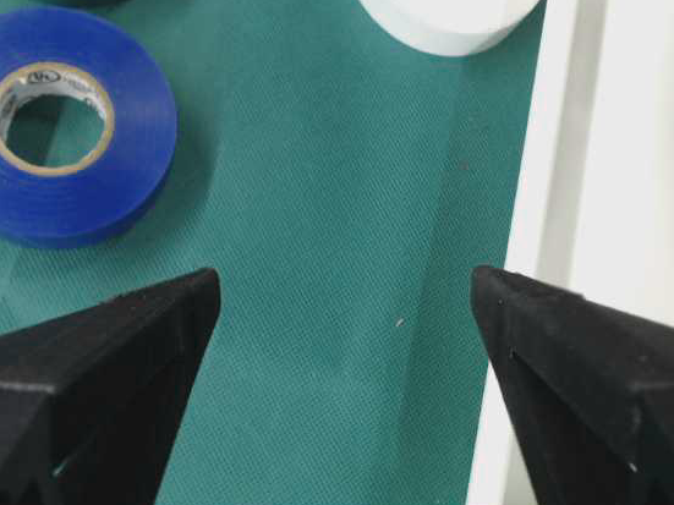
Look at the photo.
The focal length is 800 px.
Operator: Is the spot at column 555, row 192 set back farther from the camera than the spot at column 104, row 501?
A) No
B) Yes
Robot: B
Operator: Depth reading at the spot at column 471, row 350?
A) 5.3 inches
B) 10.9 inches
Robot: B
Operator: So how far away from us is the spot at column 624, row 431 in this picture?
A) 5.4 inches
B) 3.5 inches
Robot: B
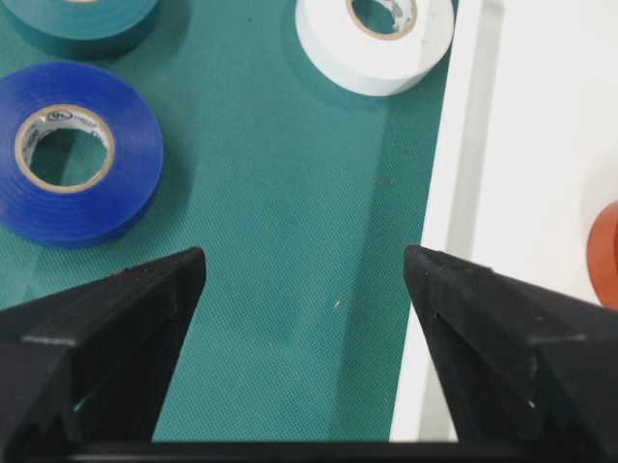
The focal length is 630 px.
Operator: Depth reading at the spot at column 159, row 111?
A) 2.7 inches
B) 11.0 inches
C) 22.2 inches
D) 5.4 inches
Robot: B
Operator: So how far away from us is the spot at column 238, row 67 in this picture?
A) 11.5 inches
B) 24.6 inches
Robot: A
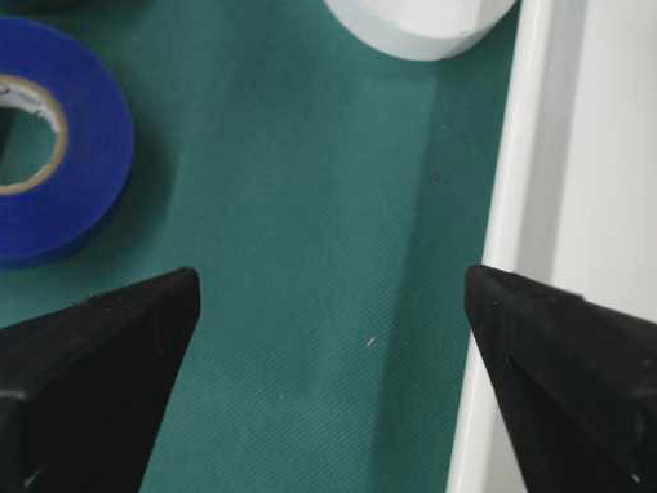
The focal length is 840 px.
Operator: Depth reading at the spot at column 621, row 346?
A) 4.0 inches
B) 2.4 inches
Robot: A
Operator: So how far away from us is the spot at column 402, row 278 in this picture?
A) 11.2 inches
B) 5.8 inches
Robot: A
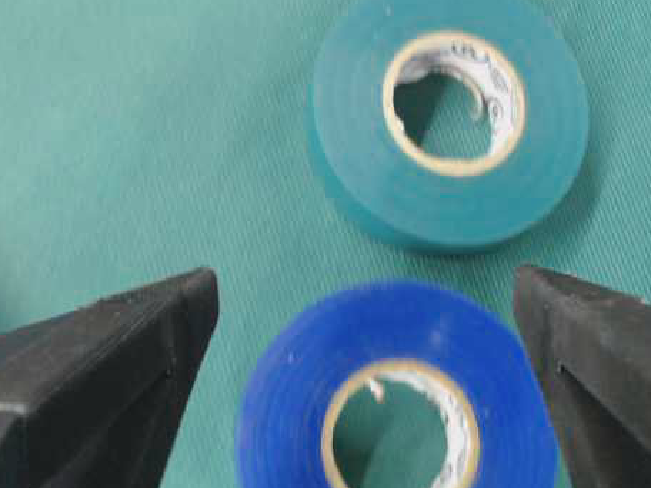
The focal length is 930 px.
Operator: Depth reading at the spot at column 463, row 76?
A) 9.7 inches
B) 6.2 inches
Robot: A
Operator: So how far away from us is the spot at column 256, row 169 in this picture?
A) 6.6 inches
B) 13.4 inches
C) 4.7 inches
D) 9.4 inches
Robot: D
